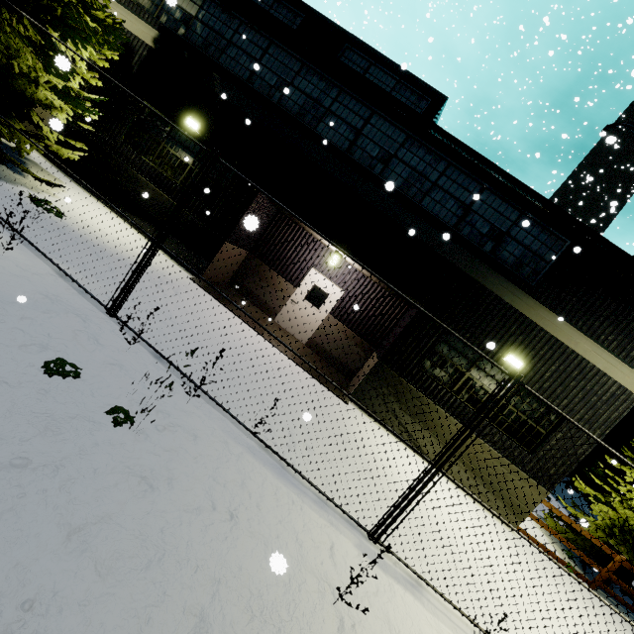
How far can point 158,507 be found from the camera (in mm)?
2932

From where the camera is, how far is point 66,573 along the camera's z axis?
214 centimetres

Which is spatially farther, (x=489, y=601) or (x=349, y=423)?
(x=349, y=423)

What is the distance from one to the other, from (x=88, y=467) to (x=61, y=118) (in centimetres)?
977

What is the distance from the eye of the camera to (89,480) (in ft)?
9.02

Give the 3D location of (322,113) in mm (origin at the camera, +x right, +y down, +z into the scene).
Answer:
(164, -6136, 9555)

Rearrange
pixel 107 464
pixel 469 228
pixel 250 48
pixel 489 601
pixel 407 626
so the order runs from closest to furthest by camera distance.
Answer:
1. pixel 107 464
2. pixel 407 626
3. pixel 489 601
4. pixel 469 228
5. pixel 250 48

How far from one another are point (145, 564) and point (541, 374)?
9.88 meters

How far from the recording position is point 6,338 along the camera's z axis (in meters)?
3.45

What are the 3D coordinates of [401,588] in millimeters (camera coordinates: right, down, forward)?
(1094, 3512, 4094)

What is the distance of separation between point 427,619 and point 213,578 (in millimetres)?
2979

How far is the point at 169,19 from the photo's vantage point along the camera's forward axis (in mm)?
10156

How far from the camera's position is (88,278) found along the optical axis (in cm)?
573

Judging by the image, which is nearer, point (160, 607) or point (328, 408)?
point (160, 607)

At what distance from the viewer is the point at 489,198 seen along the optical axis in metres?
8.95

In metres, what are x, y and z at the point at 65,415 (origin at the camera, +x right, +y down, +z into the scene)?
(-2.47, 0.97, 3.12)

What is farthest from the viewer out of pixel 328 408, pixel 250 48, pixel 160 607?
pixel 250 48

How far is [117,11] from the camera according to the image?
10.3m

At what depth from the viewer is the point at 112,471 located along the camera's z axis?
2.95 meters

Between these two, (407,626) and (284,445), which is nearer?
(407,626)

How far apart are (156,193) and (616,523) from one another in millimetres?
18153

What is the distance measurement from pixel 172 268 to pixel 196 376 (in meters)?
5.43

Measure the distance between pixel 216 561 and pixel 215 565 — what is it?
0.14 ft
